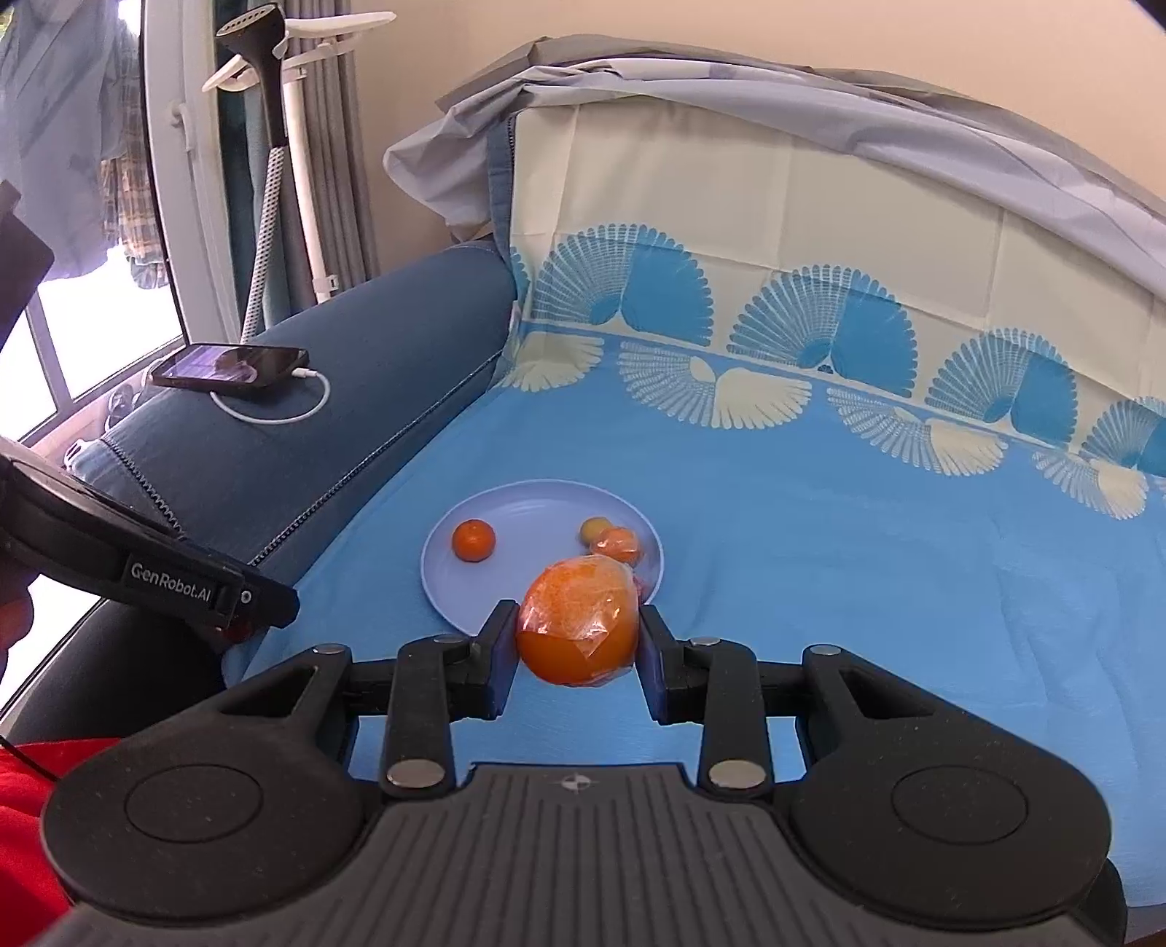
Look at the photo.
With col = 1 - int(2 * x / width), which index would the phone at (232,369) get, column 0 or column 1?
column 1
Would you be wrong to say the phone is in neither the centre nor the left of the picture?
yes
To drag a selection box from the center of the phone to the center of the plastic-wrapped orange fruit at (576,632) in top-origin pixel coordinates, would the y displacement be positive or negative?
positive
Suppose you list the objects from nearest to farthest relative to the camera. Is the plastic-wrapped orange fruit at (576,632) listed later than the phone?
no
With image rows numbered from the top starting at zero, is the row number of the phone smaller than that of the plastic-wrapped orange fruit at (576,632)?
yes
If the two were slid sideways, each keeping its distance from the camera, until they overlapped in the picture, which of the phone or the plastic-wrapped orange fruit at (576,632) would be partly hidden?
the phone
